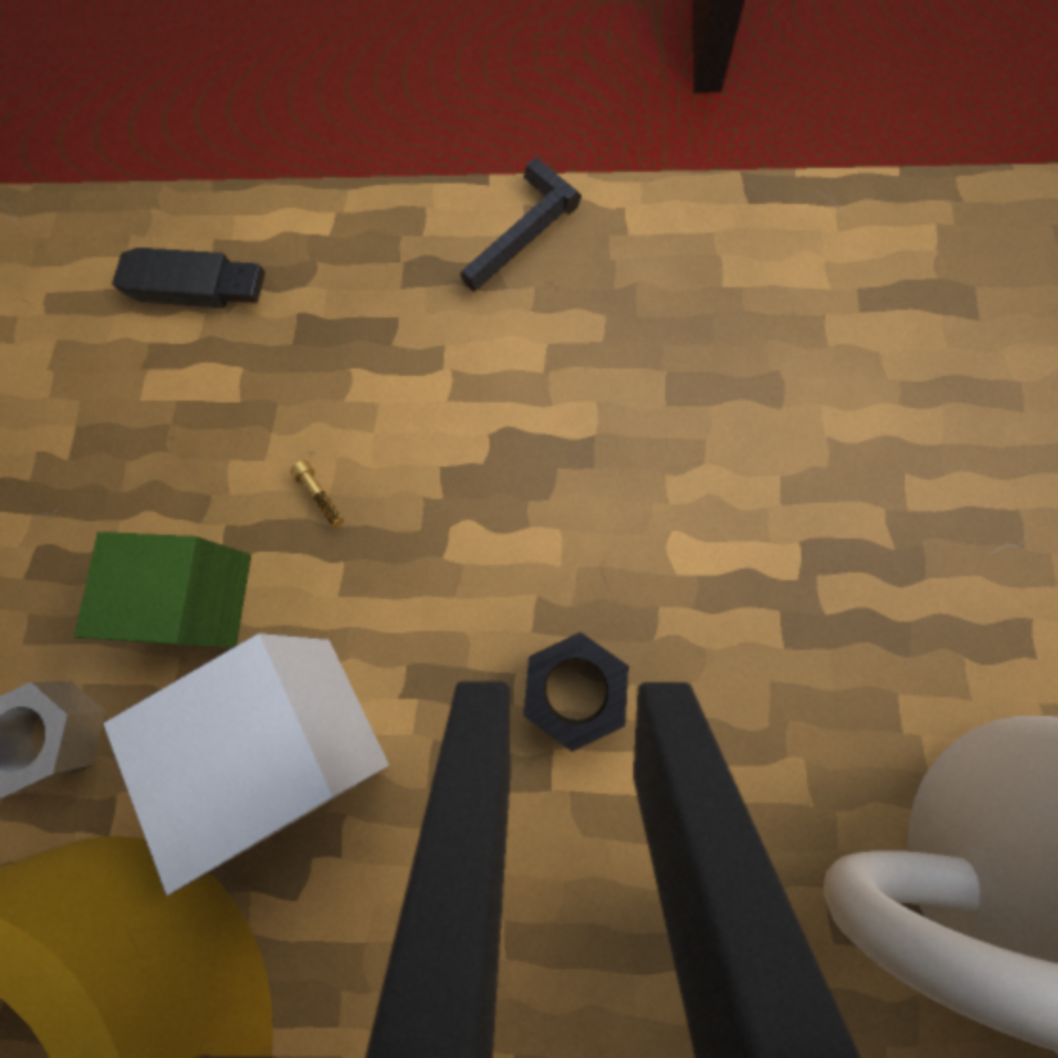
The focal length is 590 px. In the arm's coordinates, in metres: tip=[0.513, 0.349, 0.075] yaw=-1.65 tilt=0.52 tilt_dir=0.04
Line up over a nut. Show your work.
Nut: at (558, 726)
Spot straight below the gripper: (573, 703)
Gap right in the picture ≈ -0.004 m
Gap up in the picture ≈ -0.005 m
Picture right, in the arm's axes = (cos(yaw), sin(yaw)) = (cos(-1.65), sin(-1.65)) = (-0.079, -0.997)
Picture up, in the arm's axes = (-sin(yaw), cos(yaw)) = (0.997, -0.079)
Move = gap right × picture right + gap up × picture up = -0.004 × (-0.079, -0.997) + (-0.005) × (0.997, -0.079) = (-0.005, 0.004) m
New position = tip + move = (0.513, 0.349) + (-0.005, 0.004) = (0.508, 0.353) m
Length of the move = √((-0.005)² + 0.004²) = 0.006 m
Lined up before the move (within 0.02 m)? 0.006 < 0.02, so yes
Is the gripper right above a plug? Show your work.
Plug: at (186, 278)
Spot straight below the gripper: (573, 703)
Gap right in the picture ≈ -0.125 m
Gap up in the picture ≈ 0.132 m
Picture right, in the arm's axes = (cos(yaw), sin(yaw)) = (cos(-1.65), sin(-1.65)) = (-0.079, -0.997)
Picture up, in the arm's axes = (-sin(yaw), cos(yaw)) = (0.997, -0.079)
Move = gap right × picture right + gap up × picture up = -0.125 × (-0.079, -0.997) + 0.132 × (0.997, -0.079) = (0.141, 0.114) m
New position = tip + move = (0.513, 0.349) + (0.141, 0.114) = (0.654, 0.463) m
Length of the move = √(0.141² + 0.114²) = 0.181 m
Lined up (within 0.02 m)? 0.181 ≥ 0.02, so no
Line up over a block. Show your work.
Block: at (240, 750)
Spot straight below the gripper: (573, 703)
Gap right in the picture ≈ -0.072 m
Gap up in the picture ≈ -0.009 m
Picture right, in the arm's axes = (cos(yaw), sin(yaw)) = (cos(-1.65), sin(-1.65)) = (-0.079, -0.997)
Picture up, in the arm's axes = (-sin(yaw), cos(yaw)) = (0.997, -0.079)
Move = gap right × picture right + gap up × picture up = -0.072 × (-0.079, -0.997) + (-0.009) × (0.997, -0.079) = (-0.003, 0.072) m
New position = tip + move = (0.513, 0.349) + (-0.003, 0.072) = (0.510, 0.421) m
Length of the move = √((-0.003)² + 0.072²) = 0.072 m
Lined up before the move (within 0.02 m)? 0.072 ≥ 0.02, so no
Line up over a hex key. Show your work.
Hex key: at (524, 227)
Spot straight below the gripper: (573, 703)
Gap right in the picture ≈ -0.015 m
Gap up in the picture ≈ 0.145 m
Picture right, in the arm's axes = (cos(yaw), sin(yaw)) = (cos(-1.65), sin(-1.65)) = (-0.079, -0.997)
Picture up, in the arm's axes = (-sin(yaw), cos(yaw)) = (0.997, -0.079)
Move = gap right × picture right + gap up × picture up = -0.015 × (-0.079, -0.997) + 0.145 × (0.997, -0.079) = (0.146, 0.003) m
New position = tip + move = (0.513, 0.349) + (0.146, 0.003) = (0.659, 0.352) m
Length of the move = √(0.146² + 0.003²) = 0.146 m
Lined up before the move (within 0.02 m)? 0.146 ≥ 0.02, so no
